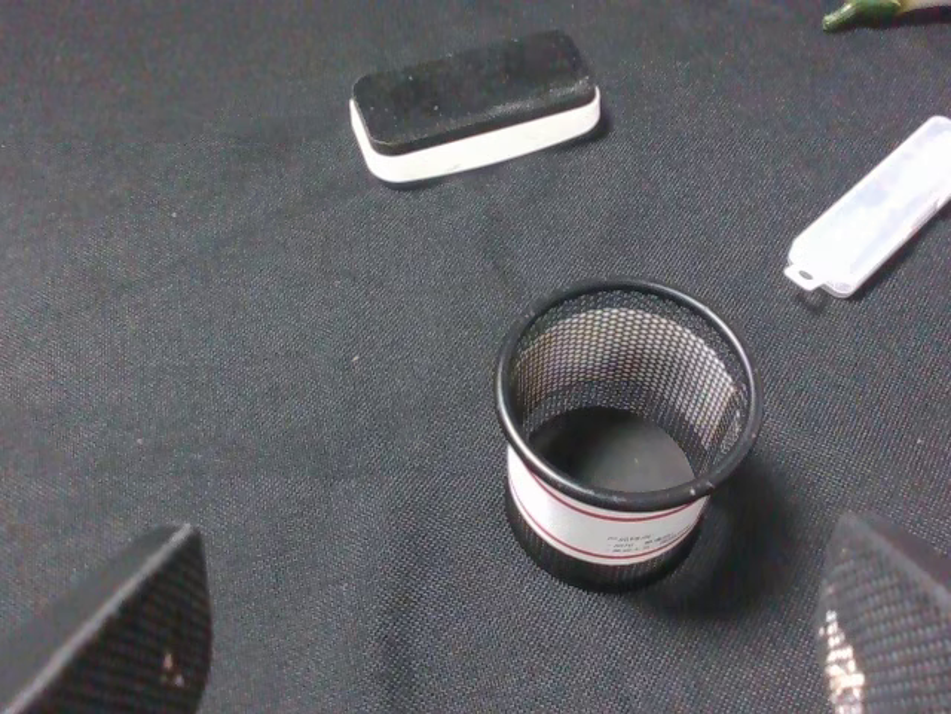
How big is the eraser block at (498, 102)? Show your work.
Real span ≈ 12.5 cm
Edge pixels: (356, 137), (592, 79)
Span in the image = √((592 - 356)² + (137 - 79)²) = 243 px
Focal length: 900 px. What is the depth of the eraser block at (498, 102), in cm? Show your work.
Distance from the camera = focal length · real span / span in the image = 900 · 12.5 / 243 = 46.3 cm
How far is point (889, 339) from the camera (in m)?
0.405
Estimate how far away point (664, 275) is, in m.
0.431
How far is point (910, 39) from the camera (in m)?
0.516
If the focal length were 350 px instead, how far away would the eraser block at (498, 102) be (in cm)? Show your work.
Distance from the camera = focal length · real span / span in the image = 350 · 12.5 / 243 = 18.0 cm
